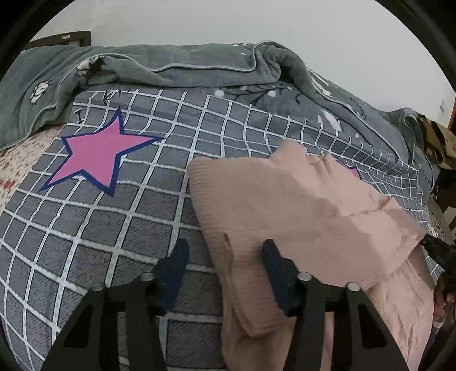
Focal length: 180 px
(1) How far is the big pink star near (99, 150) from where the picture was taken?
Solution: It's roughly 18.7 cm from the lens.
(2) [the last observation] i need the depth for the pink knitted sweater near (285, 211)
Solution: The pink knitted sweater near (285, 211) sits about 16.5 cm away.
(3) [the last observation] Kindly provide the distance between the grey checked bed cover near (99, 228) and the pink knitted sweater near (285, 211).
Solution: Just about 17.1 cm.
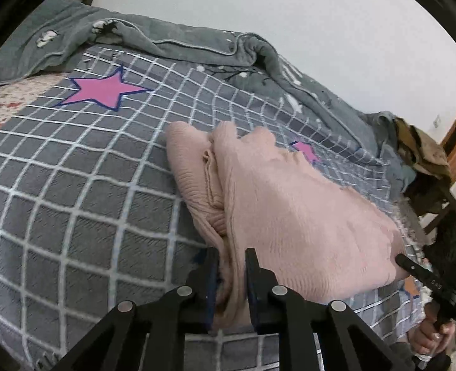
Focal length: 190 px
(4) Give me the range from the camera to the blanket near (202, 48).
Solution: Roughly 40.7 cm from the viewpoint.
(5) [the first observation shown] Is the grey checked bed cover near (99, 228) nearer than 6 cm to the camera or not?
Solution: No
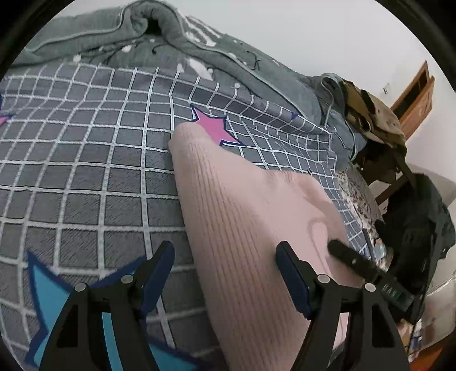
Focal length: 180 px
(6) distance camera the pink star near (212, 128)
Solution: That's 30.1 cm.
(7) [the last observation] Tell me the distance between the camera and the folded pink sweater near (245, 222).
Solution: Somewhere near 13.4 cm.
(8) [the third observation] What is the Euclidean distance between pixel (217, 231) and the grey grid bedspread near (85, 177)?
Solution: The distance is about 14.7 cm.
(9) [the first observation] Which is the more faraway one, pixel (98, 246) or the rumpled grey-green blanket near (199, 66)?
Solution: the rumpled grey-green blanket near (199, 66)
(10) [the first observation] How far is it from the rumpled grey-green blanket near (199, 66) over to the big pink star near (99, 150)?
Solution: It's about 25.3 cm.
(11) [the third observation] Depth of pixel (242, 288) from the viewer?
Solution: Around 10.7 cm.
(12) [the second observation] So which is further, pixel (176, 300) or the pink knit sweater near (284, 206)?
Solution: Looks like the pink knit sweater near (284, 206).
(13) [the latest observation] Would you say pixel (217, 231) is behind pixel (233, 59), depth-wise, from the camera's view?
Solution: No
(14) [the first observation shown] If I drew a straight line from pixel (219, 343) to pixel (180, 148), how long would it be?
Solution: Best guess: 21.8 cm.
